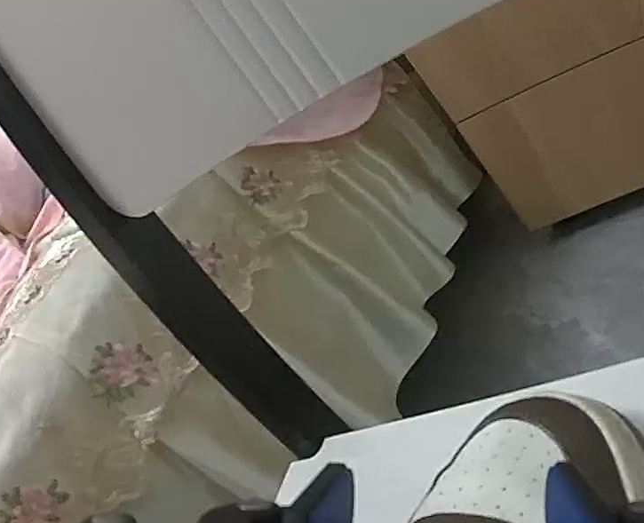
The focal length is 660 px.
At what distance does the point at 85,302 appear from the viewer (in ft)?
1.896

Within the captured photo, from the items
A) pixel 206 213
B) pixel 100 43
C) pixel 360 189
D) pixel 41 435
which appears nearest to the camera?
pixel 100 43

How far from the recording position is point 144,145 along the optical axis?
12.97 inches

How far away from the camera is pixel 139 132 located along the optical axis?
32.5 cm

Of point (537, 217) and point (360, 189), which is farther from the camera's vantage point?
point (537, 217)

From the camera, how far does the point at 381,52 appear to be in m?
0.254

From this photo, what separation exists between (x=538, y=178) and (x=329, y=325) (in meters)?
0.448

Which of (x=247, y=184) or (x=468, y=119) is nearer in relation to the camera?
(x=247, y=184)

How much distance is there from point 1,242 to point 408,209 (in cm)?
59.8

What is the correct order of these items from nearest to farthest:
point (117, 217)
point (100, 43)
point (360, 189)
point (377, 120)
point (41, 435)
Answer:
1. point (100, 43)
2. point (117, 217)
3. point (41, 435)
4. point (360, 189)
5. point (377, 120)

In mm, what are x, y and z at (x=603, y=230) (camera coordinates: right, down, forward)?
(455, -56, 1012)

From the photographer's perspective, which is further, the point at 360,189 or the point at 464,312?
the point at 464,312

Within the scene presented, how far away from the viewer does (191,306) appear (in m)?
0.394

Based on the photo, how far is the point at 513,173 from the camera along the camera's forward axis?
39.51 inches

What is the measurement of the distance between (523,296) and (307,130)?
444 mm

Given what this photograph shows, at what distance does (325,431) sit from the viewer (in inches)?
17.12

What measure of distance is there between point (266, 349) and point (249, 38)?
0.702 feet

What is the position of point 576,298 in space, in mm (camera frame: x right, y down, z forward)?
(382, 54, 951)

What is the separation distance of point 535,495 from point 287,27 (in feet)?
0.670

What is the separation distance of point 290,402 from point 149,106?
0.691 feet

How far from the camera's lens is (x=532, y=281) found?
104.3 centimetres

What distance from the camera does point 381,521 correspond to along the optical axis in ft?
1.104

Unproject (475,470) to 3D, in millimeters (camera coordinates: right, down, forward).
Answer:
(57, 79, 236)
